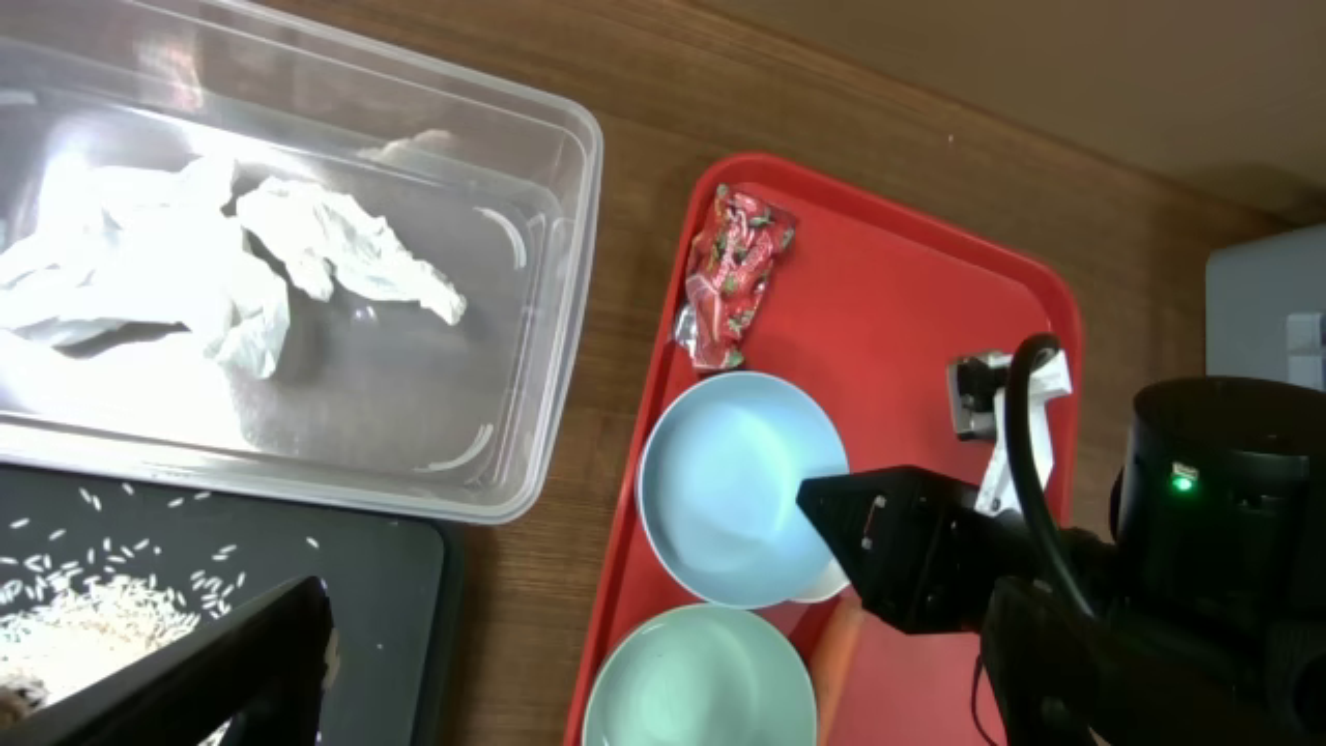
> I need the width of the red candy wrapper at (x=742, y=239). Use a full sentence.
A grasp on the red candy wrapper at (x=742, y=239) requires a jaw opening of about 49 mm.
